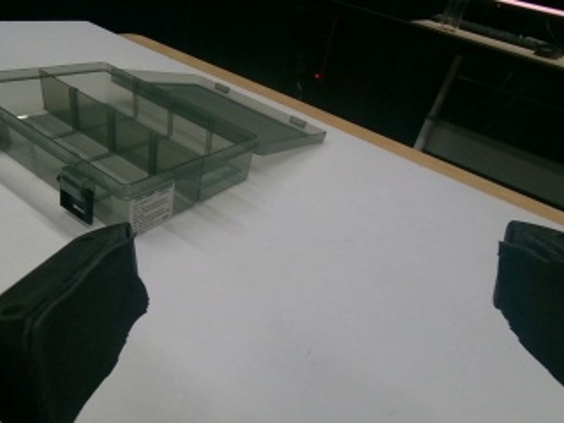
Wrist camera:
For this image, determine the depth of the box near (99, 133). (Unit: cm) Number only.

32.1

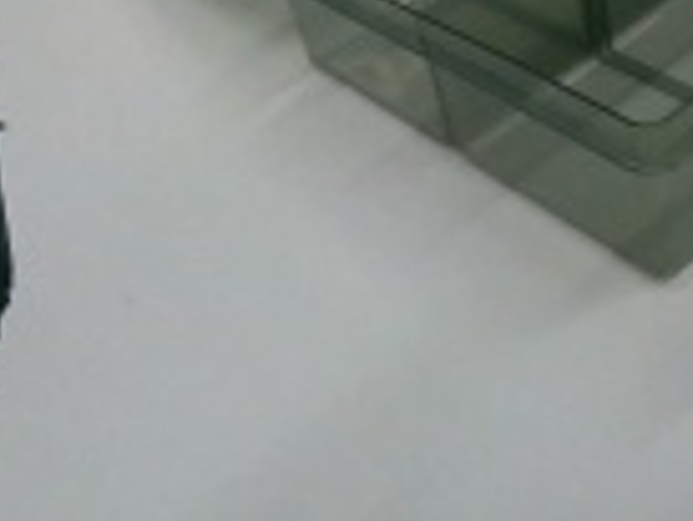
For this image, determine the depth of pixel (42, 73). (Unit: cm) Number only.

32.6

